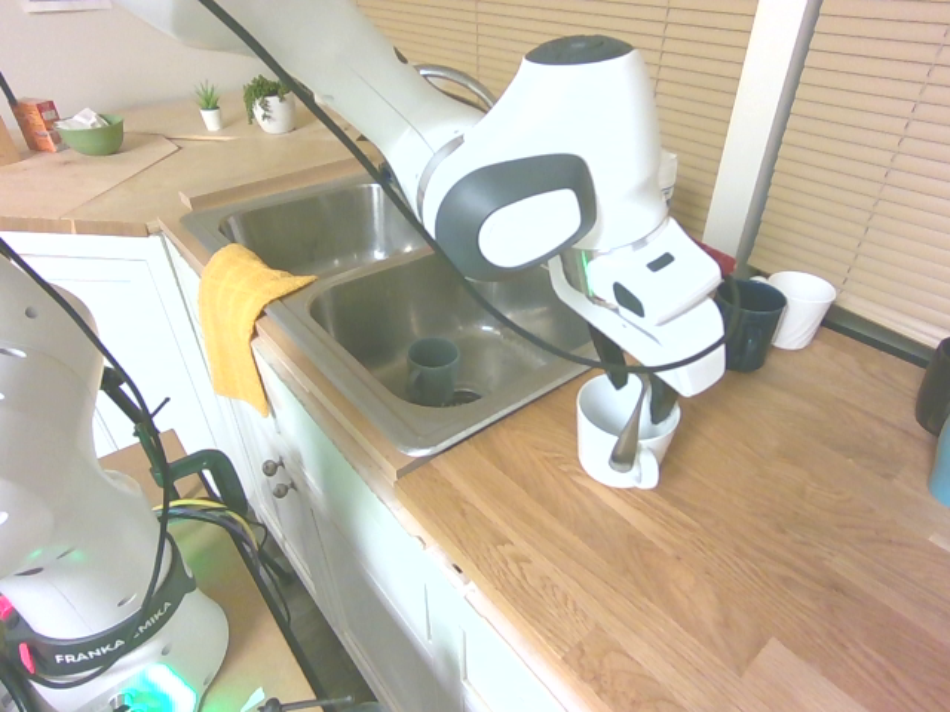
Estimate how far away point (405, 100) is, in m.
0.425
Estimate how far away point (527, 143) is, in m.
0.359
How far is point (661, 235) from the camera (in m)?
0.426
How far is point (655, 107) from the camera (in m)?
0.377
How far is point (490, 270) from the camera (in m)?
0.384
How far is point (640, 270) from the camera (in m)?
0.418
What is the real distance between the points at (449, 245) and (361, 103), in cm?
13.1
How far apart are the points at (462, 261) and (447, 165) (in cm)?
6.1
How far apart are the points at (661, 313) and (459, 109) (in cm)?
21.3
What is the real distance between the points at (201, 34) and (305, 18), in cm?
7.8
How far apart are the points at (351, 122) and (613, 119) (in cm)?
18.9
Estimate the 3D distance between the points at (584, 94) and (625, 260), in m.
0.123
